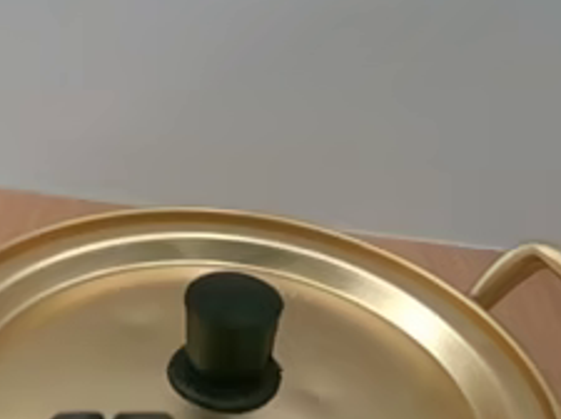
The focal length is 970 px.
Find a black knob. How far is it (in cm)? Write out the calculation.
Pixel: (225, 370)
Edges: (217, 410), (245, 276)
Apparent size = sqrt((245 - 217)^2 + (410 - 276)^2) = 137 px
Actual size ≈ 3.2 cm
Depth = focal length * actual size / apparent size = 970 * 3.2 / 137 = 22.7 cm
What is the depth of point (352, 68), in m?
0.406
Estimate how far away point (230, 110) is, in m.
0.419
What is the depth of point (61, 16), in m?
0.400
